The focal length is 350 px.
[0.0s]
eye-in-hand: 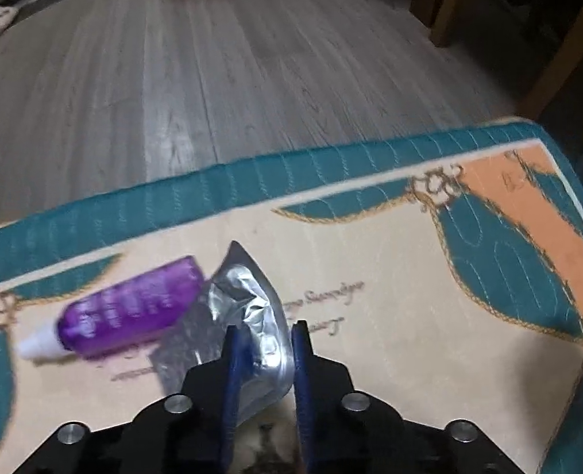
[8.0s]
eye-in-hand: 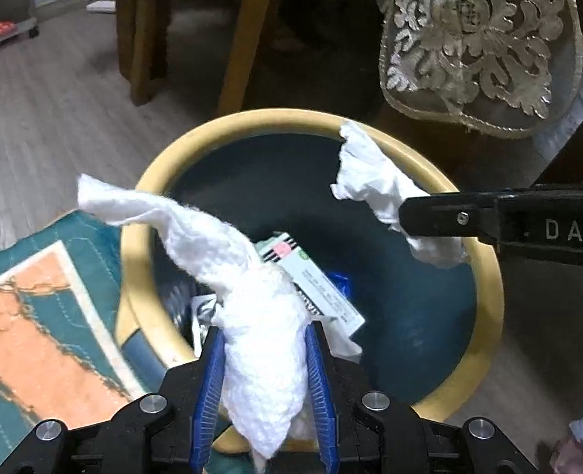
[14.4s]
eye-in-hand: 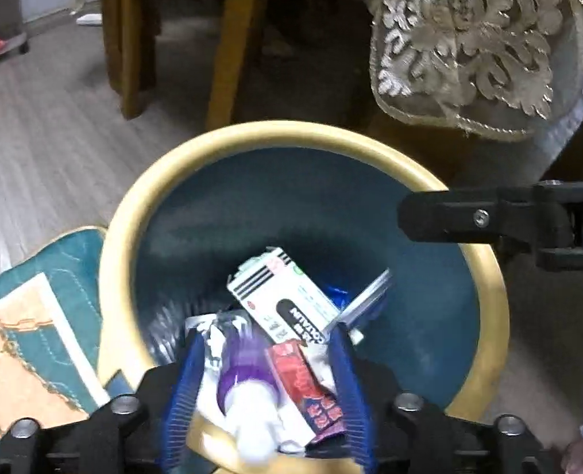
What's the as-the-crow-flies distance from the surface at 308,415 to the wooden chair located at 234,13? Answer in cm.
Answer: 43.5 cm.
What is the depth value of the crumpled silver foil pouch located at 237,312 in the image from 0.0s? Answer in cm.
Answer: 13.3 cm.
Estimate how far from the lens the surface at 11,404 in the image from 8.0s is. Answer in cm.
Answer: 13.5 cm.
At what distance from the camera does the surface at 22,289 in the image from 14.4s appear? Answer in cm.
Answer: 17.6 cm.
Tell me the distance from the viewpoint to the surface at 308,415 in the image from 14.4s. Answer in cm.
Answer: 28.7 cm.
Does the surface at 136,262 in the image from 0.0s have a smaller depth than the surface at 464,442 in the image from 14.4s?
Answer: No.
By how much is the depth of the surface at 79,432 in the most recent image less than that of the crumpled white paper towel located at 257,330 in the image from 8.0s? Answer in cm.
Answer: 4.7 cm.
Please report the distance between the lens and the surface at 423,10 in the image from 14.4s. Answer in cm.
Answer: 21.8 cm.
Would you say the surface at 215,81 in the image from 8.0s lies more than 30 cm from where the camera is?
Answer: Yes.
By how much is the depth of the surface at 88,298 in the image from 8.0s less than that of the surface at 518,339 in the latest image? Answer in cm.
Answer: 32.6 cm.
